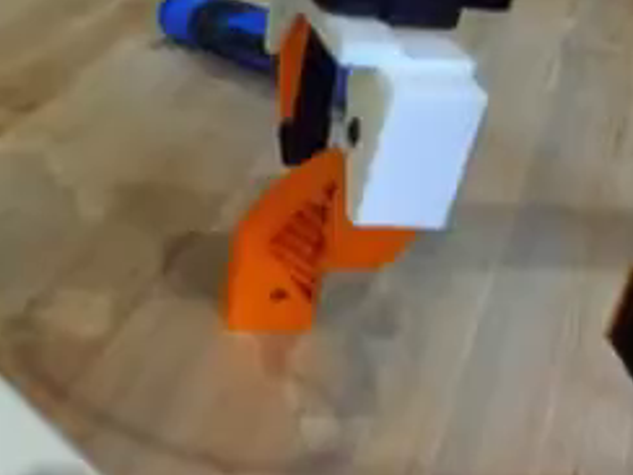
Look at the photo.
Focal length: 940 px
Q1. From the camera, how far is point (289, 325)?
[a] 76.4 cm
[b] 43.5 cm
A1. b

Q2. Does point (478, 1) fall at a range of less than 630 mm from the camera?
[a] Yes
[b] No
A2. a

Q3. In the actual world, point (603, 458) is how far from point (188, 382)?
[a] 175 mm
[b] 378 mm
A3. a

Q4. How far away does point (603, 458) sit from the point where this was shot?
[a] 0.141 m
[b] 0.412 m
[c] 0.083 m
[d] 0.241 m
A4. b

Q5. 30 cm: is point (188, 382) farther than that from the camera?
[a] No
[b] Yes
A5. b

